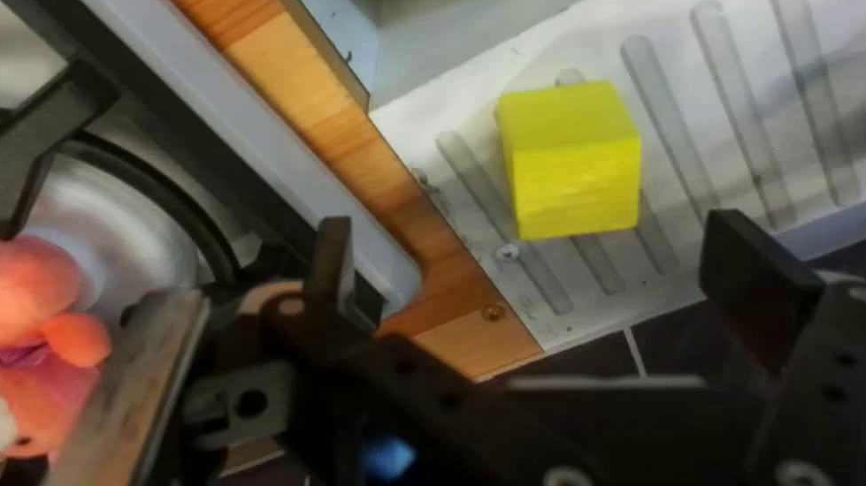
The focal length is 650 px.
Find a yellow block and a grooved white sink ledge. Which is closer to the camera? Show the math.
Yellow block: pixel (572, 159), depth ≈ 14.9 cm
Grooved white sink ledge: pixel (695, 80), depth ≈ 17.0 cm
Compare the depths: 14.9 < 17.0
Closer to the camera: yellow block
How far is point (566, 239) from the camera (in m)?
0.201
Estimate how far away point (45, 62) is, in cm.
14.6
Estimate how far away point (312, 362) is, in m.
0.103
